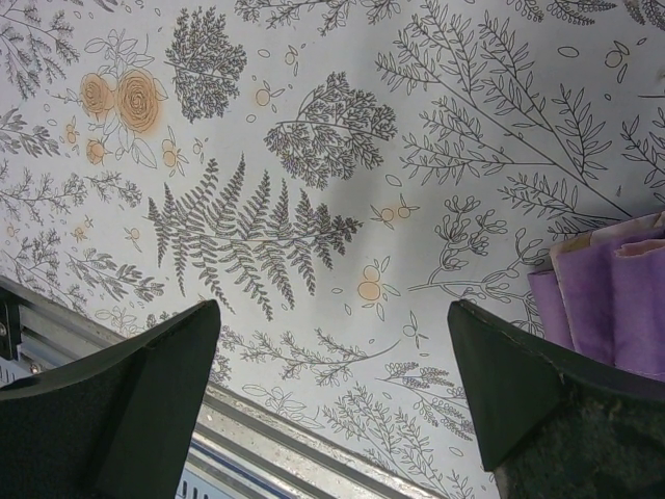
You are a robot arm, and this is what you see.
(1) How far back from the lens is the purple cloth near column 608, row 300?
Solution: By my estimate, the purple cloth near column 608, row 300 is 16.2 centimeters from the camera.
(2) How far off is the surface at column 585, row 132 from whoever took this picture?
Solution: The picture puts the surface at column 585, row 132 at a depth of 16.6 centimeters.
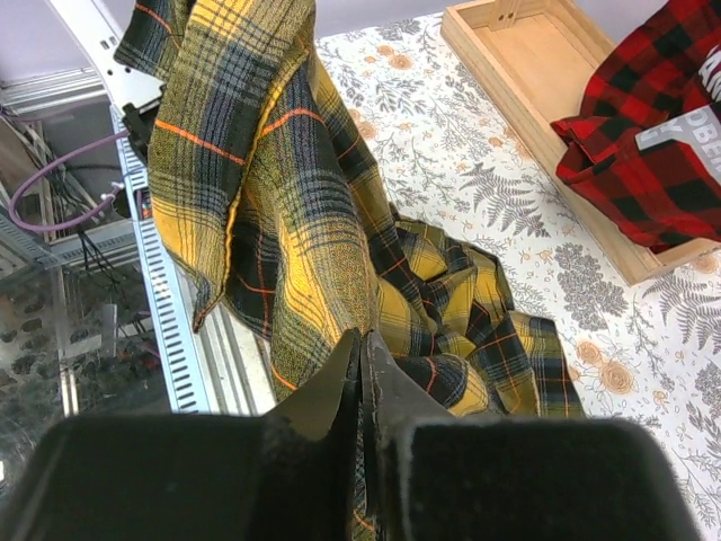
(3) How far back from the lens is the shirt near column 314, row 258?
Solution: By my estimate, the shirt near column 314, row 258 is 15.5 centimeters from the camera.
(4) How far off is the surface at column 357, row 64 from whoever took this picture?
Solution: The picture puts the surface at column 357, row 64 at a depth of 77.1 centimeters.
